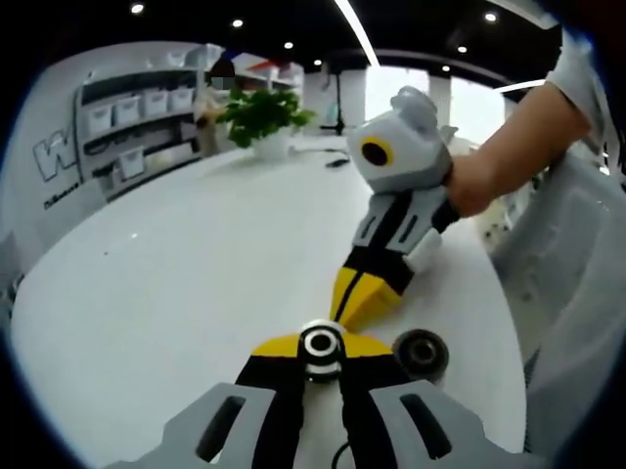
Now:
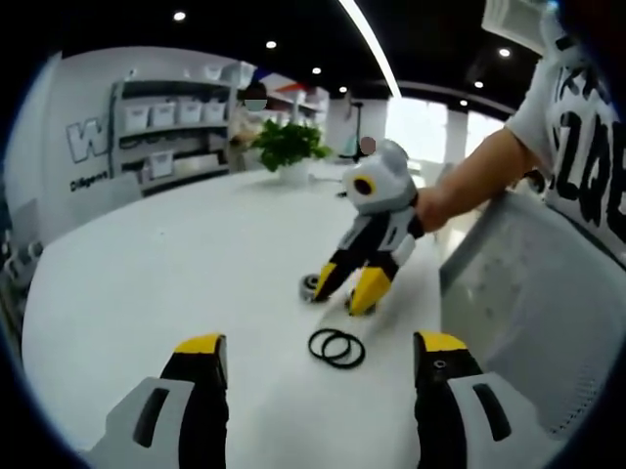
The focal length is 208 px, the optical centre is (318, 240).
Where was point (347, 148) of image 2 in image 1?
[328, 118]
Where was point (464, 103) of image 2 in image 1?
[446, 68]
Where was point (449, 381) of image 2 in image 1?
on the gripper
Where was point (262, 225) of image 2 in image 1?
[230, 217]
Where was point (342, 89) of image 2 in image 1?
[317, 62]
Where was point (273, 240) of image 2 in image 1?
[244, 242]
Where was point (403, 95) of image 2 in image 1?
[381, 63]
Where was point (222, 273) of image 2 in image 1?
[167, 315]
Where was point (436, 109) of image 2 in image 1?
[417, 76]
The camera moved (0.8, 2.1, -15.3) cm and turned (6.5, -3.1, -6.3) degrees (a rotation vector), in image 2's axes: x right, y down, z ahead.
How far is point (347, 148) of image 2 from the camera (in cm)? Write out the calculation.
Match in image 1: (328, 118)
Lens distortion: too large to triangulate
Depth by eye ≈ 209.2 cm
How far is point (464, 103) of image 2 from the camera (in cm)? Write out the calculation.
Match in image 1: (446, 68)
Lens distortion: too large to triangulate
Depth by eye ≈ 328.4 cm
